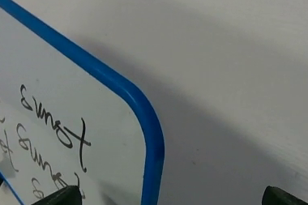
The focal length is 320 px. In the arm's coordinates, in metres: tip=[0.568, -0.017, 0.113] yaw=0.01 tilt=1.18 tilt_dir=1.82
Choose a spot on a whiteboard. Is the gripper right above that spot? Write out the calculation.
Whiteboard: pixel (36, 117)
Where the gripper would land: (165, 187)
Gap right in the image ≈ -0.081 m
Gap up in the image ≈ 0.044 m
Image right, in the arm's axes = (cos(yaw), sin(yaw)) = (cos(0.01), sin(0.01)) = (1.000, 0.010)
Image up, in the arm's axes = (-sin(yaw), cos(yaw)) = (-0.010, 1.000)
Move = gap right · image right + gap up · image up = -0.081 · (1.000, 0.010) + 0.044 · (-0.010, 1.000) = (-0.081, 0.043) m
Target = tip + move = (0.568, -0.017) + (-0.081, 0.043) = (0.487, 0.026) m
Length of the move = √((-0.081)² + 0.043²) = 0.092 m
Lined up (within 0.02 m)? 0.092 ≥ 0.02, so no
